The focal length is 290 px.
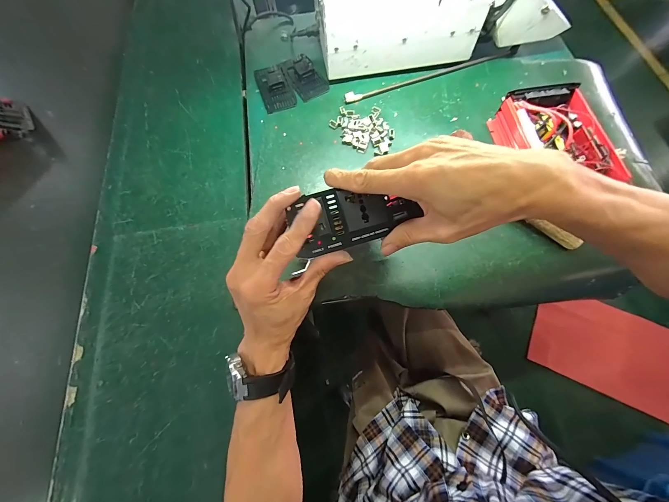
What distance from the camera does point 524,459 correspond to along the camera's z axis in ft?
1.425

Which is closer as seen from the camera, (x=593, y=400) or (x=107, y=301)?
(x=107, y=301)

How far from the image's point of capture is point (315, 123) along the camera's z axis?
61.3 centimetres

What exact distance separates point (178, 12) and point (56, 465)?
1.029 metres

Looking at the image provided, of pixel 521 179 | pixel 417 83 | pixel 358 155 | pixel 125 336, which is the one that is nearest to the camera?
pixel 521 179

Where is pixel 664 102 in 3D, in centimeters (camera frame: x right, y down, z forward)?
(180.9, -81.6, 158.0)

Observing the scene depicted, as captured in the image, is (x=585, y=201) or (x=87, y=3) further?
(x=87, y=3)

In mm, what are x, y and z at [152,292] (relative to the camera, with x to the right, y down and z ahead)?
(-308, 70, 487)

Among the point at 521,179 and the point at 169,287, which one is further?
the point at 169,287

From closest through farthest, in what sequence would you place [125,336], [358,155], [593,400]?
[125,336]
[358,155]
[593,400]

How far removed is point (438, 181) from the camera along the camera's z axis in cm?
21.8

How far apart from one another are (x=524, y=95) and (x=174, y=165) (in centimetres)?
69.7

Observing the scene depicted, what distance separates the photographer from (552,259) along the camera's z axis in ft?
1.564

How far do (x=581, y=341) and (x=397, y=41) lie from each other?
4.296ft

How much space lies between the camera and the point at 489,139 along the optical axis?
0.591 meters

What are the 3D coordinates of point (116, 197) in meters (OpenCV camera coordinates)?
(-0.423, -0.104, 0.559)

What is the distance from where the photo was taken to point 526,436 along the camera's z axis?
0.452 metres

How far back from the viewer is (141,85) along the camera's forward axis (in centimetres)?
67.8

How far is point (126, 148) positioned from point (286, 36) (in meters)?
0.463

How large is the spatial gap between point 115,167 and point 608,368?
171.1 centimetres

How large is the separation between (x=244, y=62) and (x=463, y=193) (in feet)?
2.278

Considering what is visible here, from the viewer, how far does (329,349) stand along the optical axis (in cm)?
112.4

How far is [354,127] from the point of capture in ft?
1.949
